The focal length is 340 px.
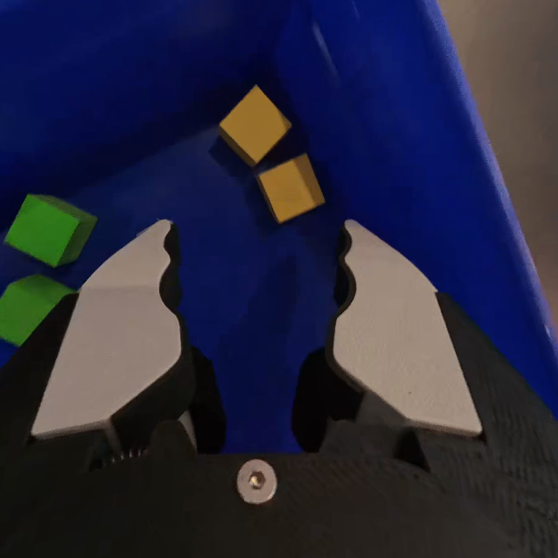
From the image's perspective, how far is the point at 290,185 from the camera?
0.160 m

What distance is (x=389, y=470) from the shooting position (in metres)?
0.055

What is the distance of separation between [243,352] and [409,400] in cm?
14.5

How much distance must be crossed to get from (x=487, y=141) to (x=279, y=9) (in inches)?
3.61

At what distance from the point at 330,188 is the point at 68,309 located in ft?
0.480

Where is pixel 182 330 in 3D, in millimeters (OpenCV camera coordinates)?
(-23, 12, 79)

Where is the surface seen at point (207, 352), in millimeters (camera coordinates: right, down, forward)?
(-43, 41, 201)

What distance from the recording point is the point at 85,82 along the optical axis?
10.6 cm

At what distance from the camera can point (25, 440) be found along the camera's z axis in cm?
5.9

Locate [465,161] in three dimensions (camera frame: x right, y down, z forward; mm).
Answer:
(54, -35, 100)

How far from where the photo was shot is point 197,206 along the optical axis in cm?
18.1

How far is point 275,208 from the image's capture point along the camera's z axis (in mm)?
162

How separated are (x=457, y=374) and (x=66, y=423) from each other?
0.075 meters

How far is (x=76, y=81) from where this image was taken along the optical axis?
0.340 feet

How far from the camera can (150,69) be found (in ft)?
0.388

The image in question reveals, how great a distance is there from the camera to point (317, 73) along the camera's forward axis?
13.6 cm
